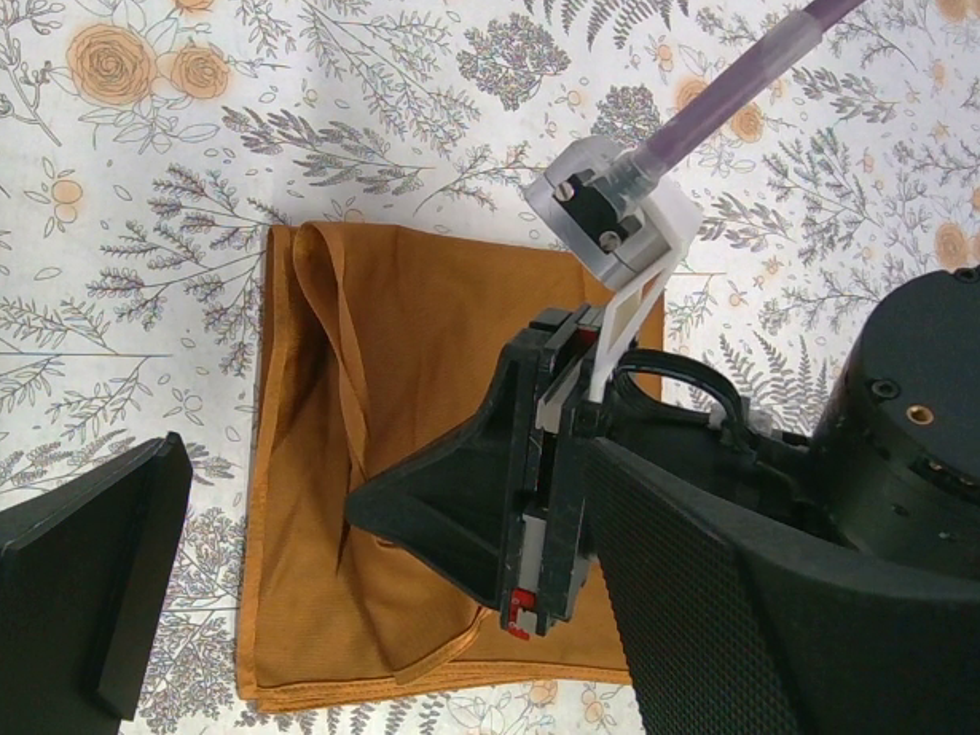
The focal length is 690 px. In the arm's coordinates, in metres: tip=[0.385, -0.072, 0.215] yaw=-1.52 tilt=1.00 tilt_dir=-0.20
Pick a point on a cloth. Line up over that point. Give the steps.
Cloth: at (399, 305)
Going straight down, the gripper lands at: (239, 427)
Error right in the picture ≈ 0.082 m
Error up in the picture ≈ 0.064 m
Picture right, in the arm's axes = (cos(yaw), sin(yaw)) = (cos(-1.52), sin(-1.52)) = (0.051, -0.999)
Picture up, in the arm's axes = (-sin(yaw), cos(yaw)) = (0.999, 0.051)
Move = error right × picture right + error up × picture up = 0.082 × (0.051, -0.999) + 0.064 × (0.999, 0.051) = (0.068, -0.079) m
Goal = tip + move = (0.385, -0.072) + (0.068, -0.079) = (0.453, -0.151) m
Length of the move = √(0.068² + (-0.079)²) = 0.104 m
Lined up already (within 0.02 m)? 0.104 ≥ 0.02, so no
